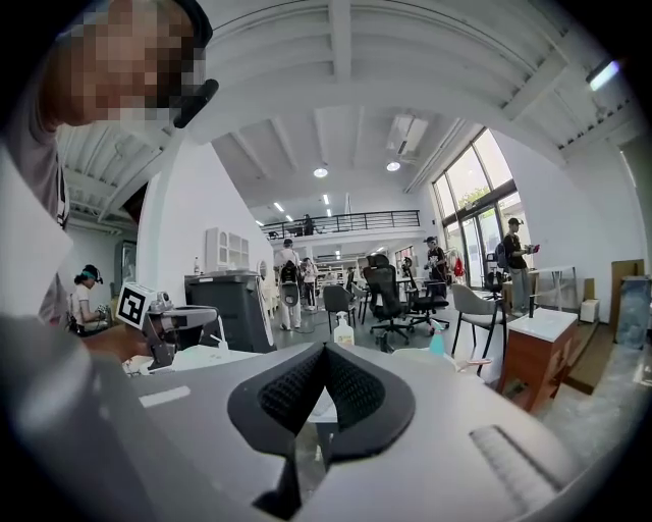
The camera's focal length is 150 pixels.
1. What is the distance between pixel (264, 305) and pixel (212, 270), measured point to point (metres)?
1.40
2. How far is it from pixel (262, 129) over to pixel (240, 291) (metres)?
6.00
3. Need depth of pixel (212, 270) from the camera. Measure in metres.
2.16
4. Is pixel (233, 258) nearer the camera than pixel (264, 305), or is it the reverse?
pixel (264, 305)
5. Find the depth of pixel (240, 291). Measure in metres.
1.15
